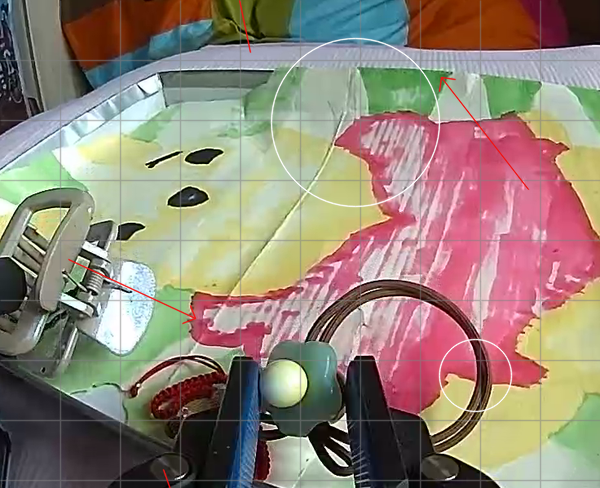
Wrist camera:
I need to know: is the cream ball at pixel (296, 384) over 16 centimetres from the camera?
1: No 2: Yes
1
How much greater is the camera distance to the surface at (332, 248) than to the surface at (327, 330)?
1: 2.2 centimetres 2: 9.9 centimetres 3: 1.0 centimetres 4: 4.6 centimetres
4
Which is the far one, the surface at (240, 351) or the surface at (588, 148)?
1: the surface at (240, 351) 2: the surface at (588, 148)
2
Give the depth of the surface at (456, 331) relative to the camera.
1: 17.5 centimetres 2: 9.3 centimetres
1
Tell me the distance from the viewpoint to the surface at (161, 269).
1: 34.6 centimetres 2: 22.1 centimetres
2
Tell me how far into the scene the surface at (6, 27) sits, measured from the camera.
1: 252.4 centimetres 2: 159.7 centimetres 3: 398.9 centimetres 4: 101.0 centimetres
4
